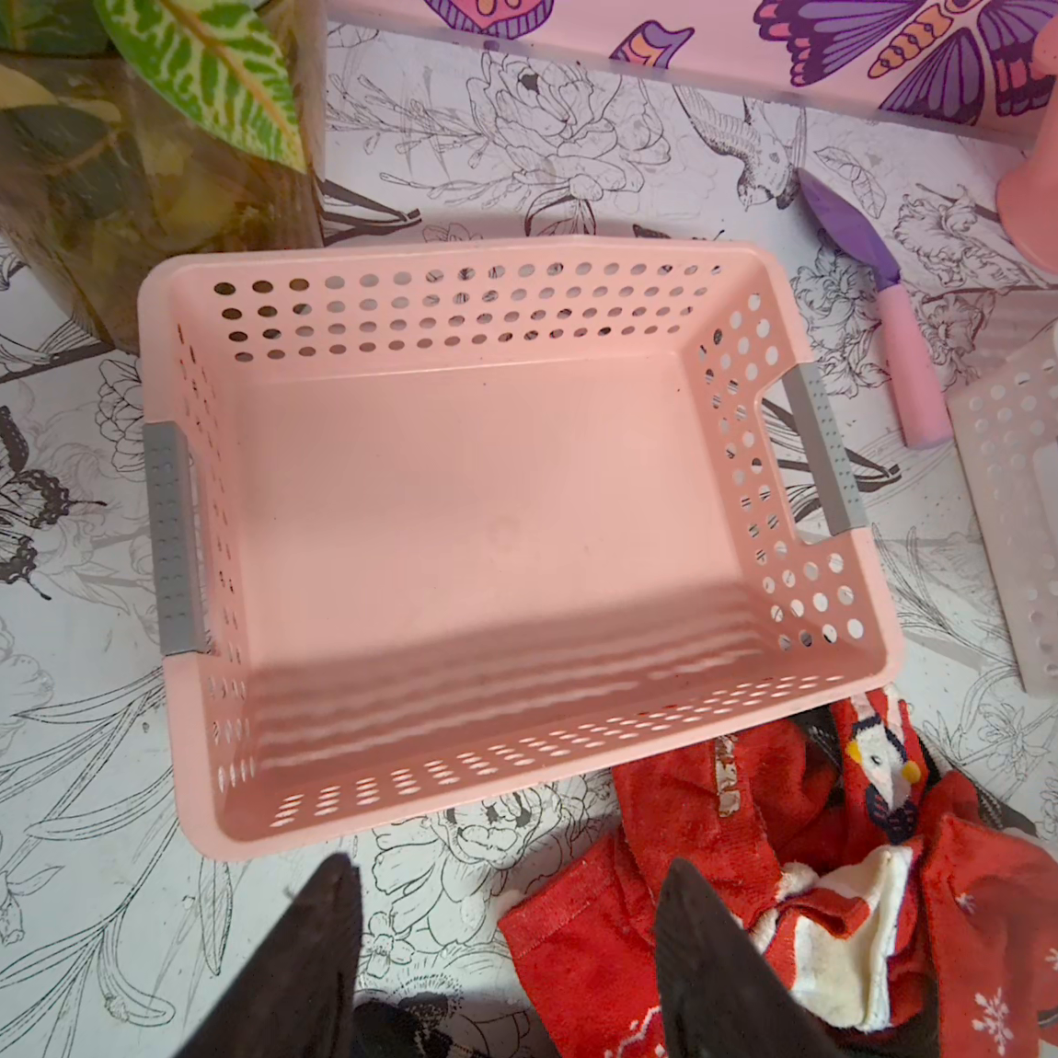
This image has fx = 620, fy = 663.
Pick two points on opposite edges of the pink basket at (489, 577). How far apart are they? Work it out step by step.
True span ≈ 29.4 cm
Opposite edges: (155, 563), (858, 496)
Apparent span = √((858 − 155)² + (563 − 496)²) = 706 px
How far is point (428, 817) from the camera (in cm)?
29.0
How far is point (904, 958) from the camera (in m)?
0.264
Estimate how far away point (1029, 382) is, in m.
0.368
